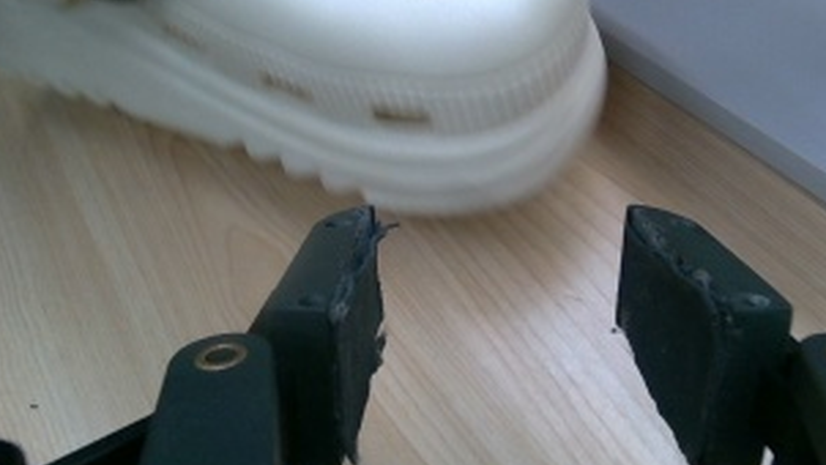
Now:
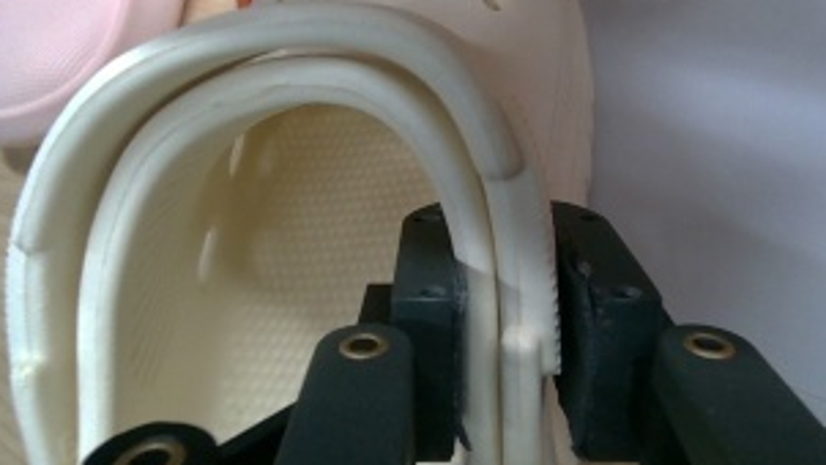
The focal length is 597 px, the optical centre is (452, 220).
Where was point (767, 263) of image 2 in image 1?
out of view
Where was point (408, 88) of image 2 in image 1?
out of view
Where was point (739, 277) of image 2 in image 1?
out of view
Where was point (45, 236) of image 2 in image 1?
out of view
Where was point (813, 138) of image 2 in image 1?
out of view
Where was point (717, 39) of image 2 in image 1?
out of view
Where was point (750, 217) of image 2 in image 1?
out of view
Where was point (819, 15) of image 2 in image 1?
out of view
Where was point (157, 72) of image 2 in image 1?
out of view
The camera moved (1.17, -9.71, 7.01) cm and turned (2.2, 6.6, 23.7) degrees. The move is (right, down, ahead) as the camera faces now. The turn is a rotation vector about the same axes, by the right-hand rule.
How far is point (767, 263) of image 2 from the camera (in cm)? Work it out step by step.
In image 1: out of view, so can't triangulate
Depth by eye ≈ 15.5 cm
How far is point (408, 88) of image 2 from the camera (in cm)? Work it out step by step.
In image 1: out of view, so can't triangulate
Depth by eye ≈ 8.3 cm
